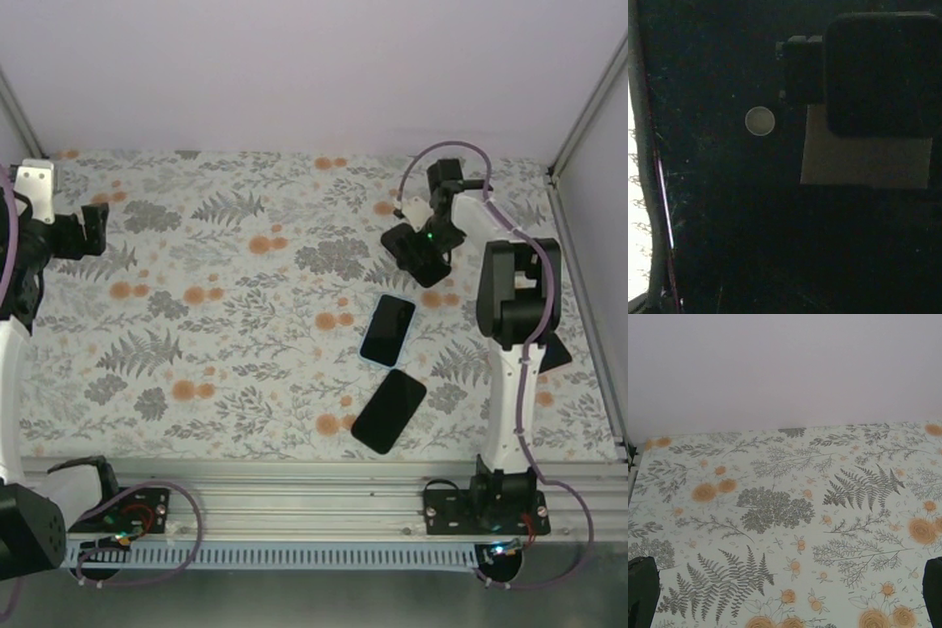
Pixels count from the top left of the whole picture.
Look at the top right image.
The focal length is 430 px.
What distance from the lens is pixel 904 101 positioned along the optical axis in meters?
0.08

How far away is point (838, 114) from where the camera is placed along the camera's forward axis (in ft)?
0.27

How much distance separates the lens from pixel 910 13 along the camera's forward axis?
3.04 inches

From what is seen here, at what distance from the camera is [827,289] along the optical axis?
88 millimetres

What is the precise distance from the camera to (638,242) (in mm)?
98

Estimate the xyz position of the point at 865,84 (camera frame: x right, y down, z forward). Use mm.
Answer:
(16, -14, 80)

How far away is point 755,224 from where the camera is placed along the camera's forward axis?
0.290ft

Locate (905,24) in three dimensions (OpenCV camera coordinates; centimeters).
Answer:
(2.3, -2.5, 7.8)

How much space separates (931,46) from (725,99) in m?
0.04

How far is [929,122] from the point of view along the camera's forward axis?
0.08m

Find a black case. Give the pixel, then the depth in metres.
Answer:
[643, 124], 0.091 metres

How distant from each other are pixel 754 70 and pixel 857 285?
48mm

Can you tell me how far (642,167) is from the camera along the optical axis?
0.311ft

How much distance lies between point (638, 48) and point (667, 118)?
14 millimetres

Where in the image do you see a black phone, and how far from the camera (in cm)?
[848, 214], 8.5 cm
